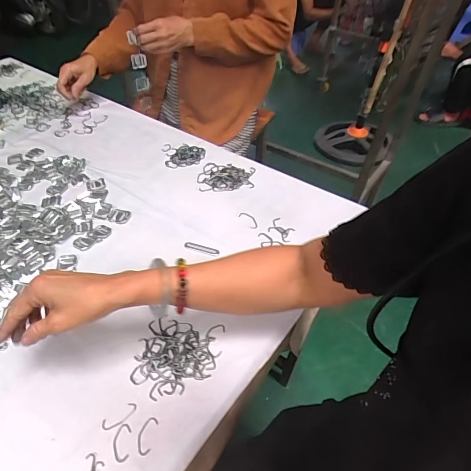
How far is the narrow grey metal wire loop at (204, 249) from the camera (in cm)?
57.1
